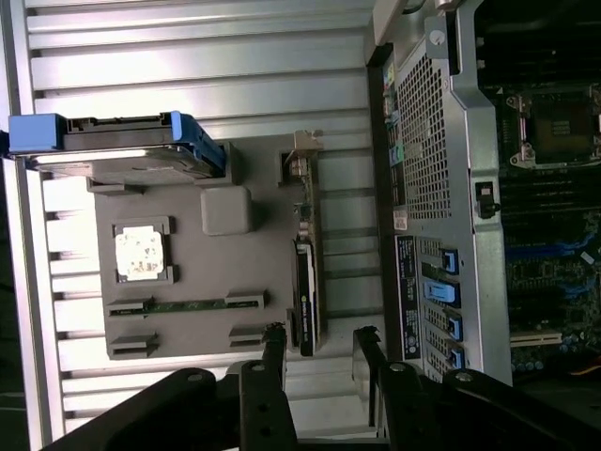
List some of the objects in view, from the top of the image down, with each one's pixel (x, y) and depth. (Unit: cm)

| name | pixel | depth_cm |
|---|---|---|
| metal computer case | [447, 127] | 21.9 |
| grey square block | [225, 210] | 21.9 |

